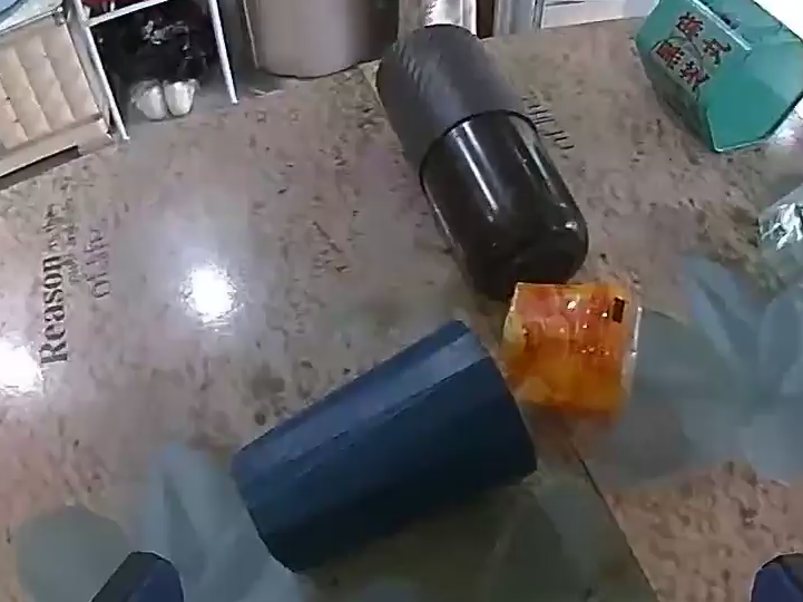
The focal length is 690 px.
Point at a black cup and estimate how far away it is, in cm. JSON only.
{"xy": [481, 171], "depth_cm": 34.6}
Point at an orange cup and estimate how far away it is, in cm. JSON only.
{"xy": [567, 346], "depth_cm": 29.9}
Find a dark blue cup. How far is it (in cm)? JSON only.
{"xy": [387, 463], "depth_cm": 26.5}
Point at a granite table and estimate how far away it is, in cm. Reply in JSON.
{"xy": [225, 204], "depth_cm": 41.4}
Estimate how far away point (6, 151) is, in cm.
137.2
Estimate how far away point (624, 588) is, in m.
0.302
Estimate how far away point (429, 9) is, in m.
1.488
